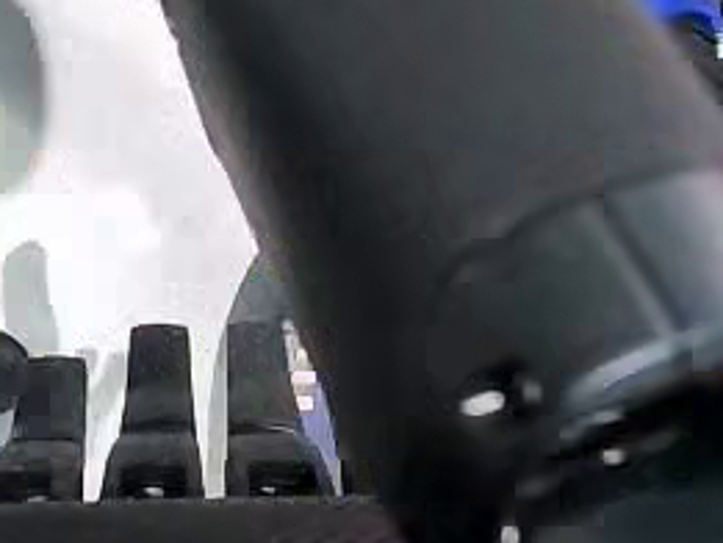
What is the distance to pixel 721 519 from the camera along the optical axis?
5.9 cm

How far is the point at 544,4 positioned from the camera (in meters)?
0.07

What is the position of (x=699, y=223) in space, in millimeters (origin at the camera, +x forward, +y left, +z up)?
(57, -21, 3)

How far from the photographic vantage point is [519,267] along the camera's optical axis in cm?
5.5

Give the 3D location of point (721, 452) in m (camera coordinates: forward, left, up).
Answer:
(0.061, -0.024, -0.012)

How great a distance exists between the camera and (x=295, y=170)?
0.220 feet

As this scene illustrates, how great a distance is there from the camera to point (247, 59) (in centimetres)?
7.1

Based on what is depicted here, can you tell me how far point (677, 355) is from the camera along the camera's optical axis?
0.174ft

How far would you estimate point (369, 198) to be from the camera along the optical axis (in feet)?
0.20

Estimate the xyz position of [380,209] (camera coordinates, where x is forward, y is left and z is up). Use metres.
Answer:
(0.060, -0.001, 0.004)

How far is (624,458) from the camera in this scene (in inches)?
2.42

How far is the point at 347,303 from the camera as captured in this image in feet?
0.20
